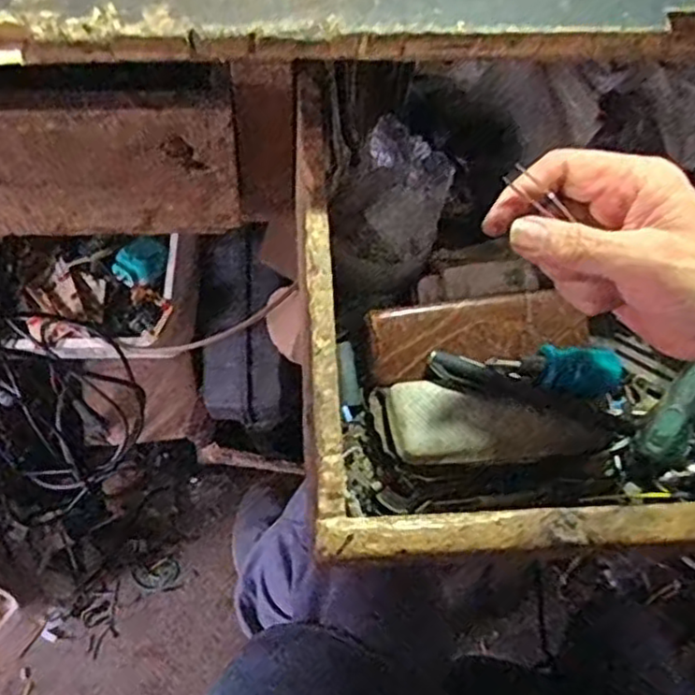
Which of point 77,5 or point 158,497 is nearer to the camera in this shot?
point 77,5

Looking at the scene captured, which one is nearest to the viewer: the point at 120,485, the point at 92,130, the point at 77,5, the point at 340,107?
the point at 77,5

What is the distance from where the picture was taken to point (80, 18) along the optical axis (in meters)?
0.35

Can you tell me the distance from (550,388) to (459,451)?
0.239ft

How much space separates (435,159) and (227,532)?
0.74 metres

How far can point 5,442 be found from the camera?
0.94 m

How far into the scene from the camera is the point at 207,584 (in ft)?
3.30

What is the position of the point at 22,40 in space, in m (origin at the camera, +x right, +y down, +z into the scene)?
(-0.168, -0.159, 0.354)

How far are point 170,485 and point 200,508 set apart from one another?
0.06 m

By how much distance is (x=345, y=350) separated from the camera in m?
0.49

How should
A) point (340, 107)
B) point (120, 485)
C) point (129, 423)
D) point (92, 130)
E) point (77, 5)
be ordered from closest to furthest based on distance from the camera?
point (77, 5)
point (92, 130)
point (340, 107)
point (129, 423)
point (120, 485)

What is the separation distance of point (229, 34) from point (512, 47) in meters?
0.15

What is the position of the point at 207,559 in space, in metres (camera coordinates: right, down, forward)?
(-0.208, 0.314, 1.030)

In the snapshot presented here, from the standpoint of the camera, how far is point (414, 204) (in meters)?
0.47

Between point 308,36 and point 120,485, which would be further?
point 120,485

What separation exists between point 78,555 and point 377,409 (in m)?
0.70

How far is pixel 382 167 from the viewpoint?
0.46m

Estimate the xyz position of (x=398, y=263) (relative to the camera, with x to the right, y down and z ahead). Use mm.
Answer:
(33, -56, 479)

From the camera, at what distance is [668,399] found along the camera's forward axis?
1.603 ft

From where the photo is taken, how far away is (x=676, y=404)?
19.02 inches

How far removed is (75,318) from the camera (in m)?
0.83

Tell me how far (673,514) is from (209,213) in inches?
13.96

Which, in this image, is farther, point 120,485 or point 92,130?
point 120,485
